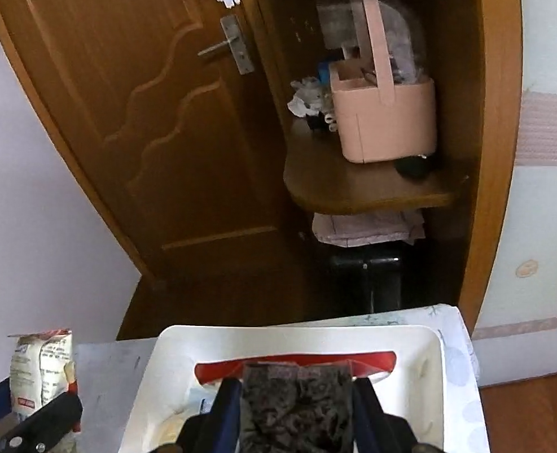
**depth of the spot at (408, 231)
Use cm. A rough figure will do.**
roughly 80 cm

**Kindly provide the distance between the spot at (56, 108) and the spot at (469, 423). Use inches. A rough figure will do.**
roughly 57 in

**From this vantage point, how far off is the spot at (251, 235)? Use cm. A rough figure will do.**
roughly 139 cm

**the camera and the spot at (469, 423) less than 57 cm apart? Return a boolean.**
true

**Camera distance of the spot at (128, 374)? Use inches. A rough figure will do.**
roughly 18 in

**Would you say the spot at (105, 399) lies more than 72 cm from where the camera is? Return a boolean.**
false

